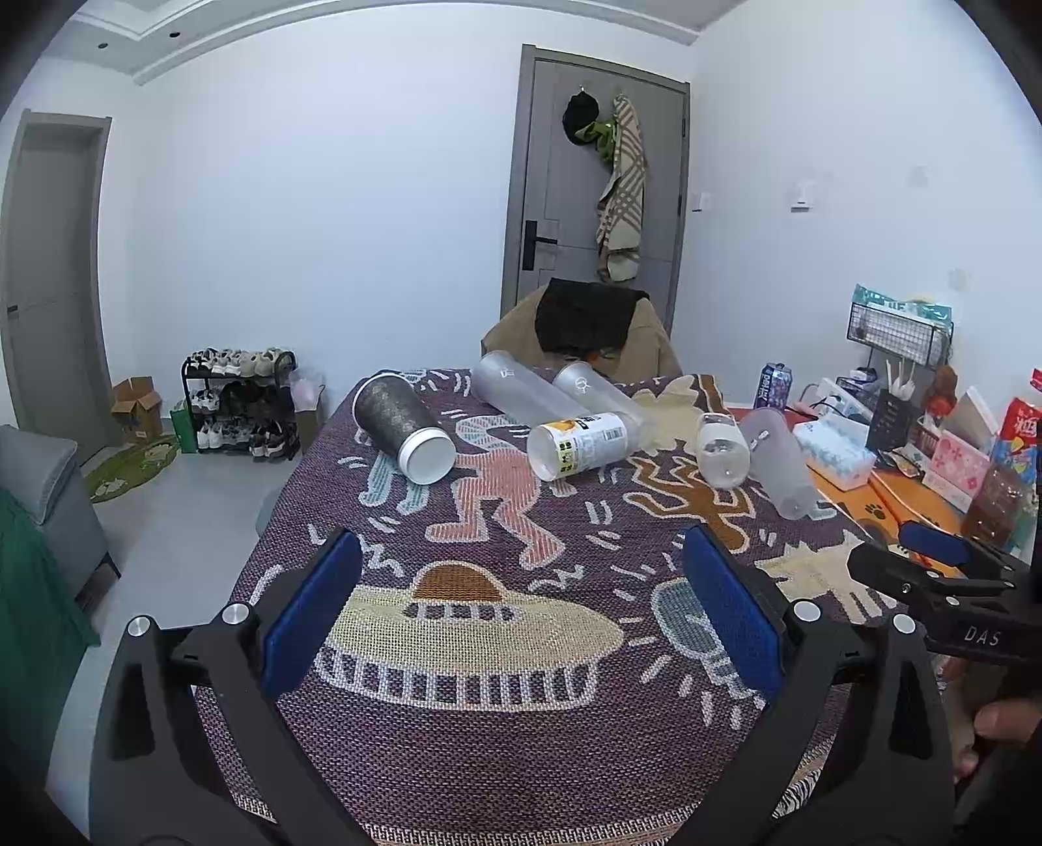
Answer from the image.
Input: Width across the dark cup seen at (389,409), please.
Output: Width-wise, the dark cup seen at (389,409) comes in at 7.2 cm.
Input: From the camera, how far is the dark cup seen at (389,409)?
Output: Measured from the camera, the dark cup seen at (389,409) is 43.7 cm away.
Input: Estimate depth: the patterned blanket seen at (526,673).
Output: The range from the camera to the patterned blanket seen at (526,673) is 22.5 cm.
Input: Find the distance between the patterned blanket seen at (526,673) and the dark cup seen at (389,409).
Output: The segment joining the patterned blanket seen at (526,673) and the dark cup seen at (389,409) has a length of 31.6 cm.
